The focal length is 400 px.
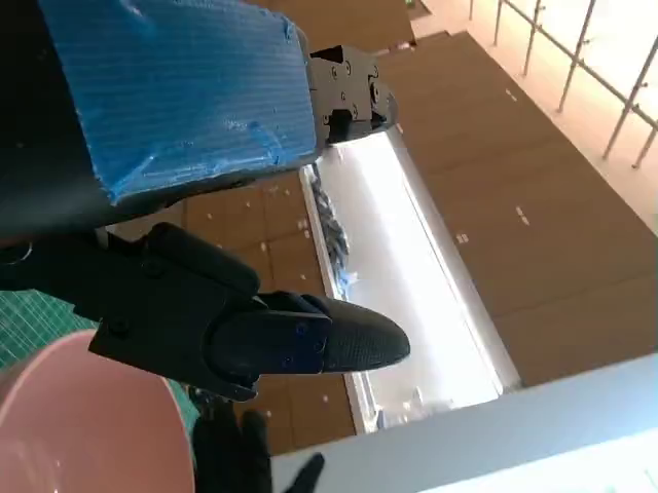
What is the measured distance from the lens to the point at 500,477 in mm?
914

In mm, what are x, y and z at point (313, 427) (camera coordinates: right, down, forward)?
(-62, 753, 1692)

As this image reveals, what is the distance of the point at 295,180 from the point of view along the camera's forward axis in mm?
2406

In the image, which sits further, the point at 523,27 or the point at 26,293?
the point at 523,27

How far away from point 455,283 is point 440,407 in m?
0.599

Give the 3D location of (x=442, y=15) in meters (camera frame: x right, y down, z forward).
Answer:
(1.008, -2.051, 3.509)

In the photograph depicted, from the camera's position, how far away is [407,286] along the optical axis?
219.9 centimetres

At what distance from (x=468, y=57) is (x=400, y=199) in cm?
130.6

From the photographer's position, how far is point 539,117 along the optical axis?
244.5 cm

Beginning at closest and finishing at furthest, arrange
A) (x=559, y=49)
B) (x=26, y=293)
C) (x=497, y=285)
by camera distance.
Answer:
(x=26, y=293), (x=497, y=285), (x=559, y=49)

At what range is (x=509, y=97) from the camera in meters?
2.589

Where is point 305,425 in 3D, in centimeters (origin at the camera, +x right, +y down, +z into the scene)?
(-9.2, 74.7, 169.8)

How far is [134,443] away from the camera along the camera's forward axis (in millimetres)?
335

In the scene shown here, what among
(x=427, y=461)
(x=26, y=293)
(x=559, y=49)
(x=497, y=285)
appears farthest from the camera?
(x=559, y=49)

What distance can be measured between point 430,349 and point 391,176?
112.7 centimetres

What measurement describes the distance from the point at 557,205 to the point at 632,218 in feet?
1.107

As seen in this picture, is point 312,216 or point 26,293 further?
point 312,216

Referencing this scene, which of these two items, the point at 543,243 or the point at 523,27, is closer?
the point at 543,243

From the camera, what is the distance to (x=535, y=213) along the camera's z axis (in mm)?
2107

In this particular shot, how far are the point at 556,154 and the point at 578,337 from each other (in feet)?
3.584

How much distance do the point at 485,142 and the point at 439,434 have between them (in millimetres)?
1949

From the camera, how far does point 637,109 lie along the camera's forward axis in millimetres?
2585

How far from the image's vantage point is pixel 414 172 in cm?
244.3
